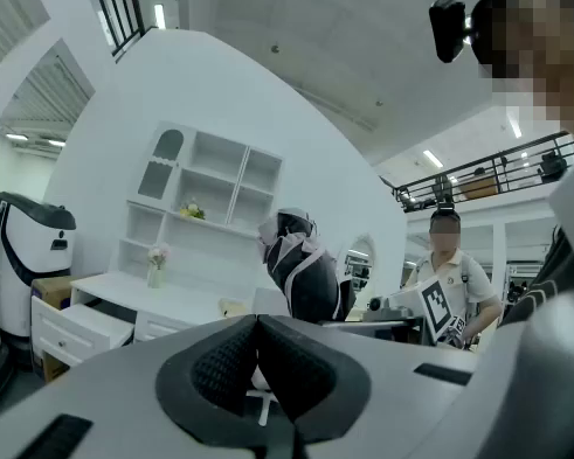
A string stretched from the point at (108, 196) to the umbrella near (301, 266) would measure 175.4 centimeters.
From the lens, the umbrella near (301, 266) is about 20.1 centimeters away.
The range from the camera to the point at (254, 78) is 164.7 centimeters.
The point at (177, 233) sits 123.6 centimeters from the camera.
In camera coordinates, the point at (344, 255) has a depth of 180.3 centimeters.
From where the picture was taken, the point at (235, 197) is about 120.5 centimeters away.
